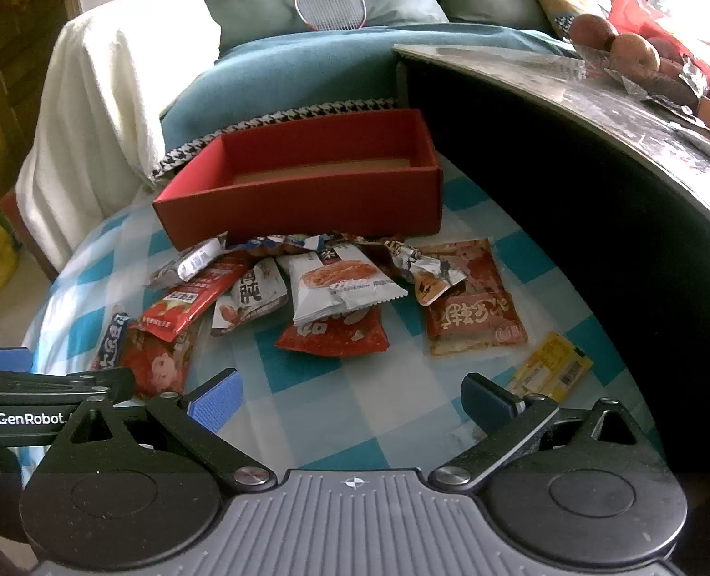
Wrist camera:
Give me the depth of the dark curved counter near (583, 172). In inches, please. Format: JSON -> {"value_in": 7.5}
Give me the depth of the red packet near (337, 335). In inches, please. Format: JSON -> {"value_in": 9.8}
Give me the depth of point (311, 7). In inches, please. Format: JSON -> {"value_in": 28.3}
Give me the depth of point (190, 170). In inches, please. Format: JSON -> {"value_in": 14.2}
Give me the depth of point (134, 181). In inches, please. Format: JSON -> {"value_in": 18.1}
